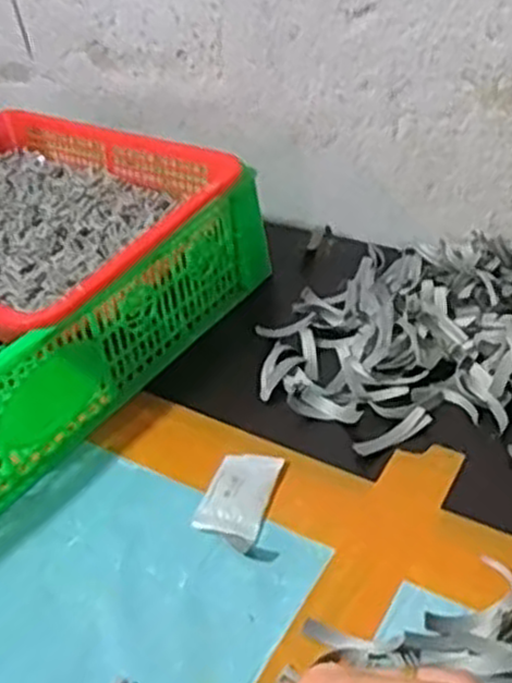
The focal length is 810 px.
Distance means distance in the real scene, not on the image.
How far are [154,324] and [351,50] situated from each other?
26.3cm

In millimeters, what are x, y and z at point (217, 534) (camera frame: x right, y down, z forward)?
(-22, 112, 480)

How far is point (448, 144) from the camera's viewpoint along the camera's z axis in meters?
0.631

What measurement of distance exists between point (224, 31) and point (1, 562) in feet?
1.498

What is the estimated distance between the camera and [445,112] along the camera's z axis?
0.616 meters

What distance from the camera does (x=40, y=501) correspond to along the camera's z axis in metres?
0.527

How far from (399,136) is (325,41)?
96mm

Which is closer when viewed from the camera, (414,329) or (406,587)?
(406,587)

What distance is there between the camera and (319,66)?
0.655m

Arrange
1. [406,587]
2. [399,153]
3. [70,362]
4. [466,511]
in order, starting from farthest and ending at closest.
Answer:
[399,153], [70,362], [466,511], [406,587]

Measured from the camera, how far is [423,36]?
0.590 metres

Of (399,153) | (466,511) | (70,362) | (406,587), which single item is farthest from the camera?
(399,153)

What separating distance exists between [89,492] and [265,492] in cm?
11.3

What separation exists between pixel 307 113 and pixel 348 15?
9.6 cm

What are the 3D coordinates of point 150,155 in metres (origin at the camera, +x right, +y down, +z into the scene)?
(-0.088, -0.159, 0.692)

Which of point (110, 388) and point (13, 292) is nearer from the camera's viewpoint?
point (110, 388)

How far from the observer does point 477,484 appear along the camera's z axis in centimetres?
49.4

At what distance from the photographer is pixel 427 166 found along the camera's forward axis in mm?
653

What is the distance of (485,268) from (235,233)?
0.199 metres

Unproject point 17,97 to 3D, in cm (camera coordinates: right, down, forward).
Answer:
(-25.5, -26.4, 88.2)

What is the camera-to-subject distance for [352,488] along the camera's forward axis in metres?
0.501

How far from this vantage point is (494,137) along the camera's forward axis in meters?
0.605
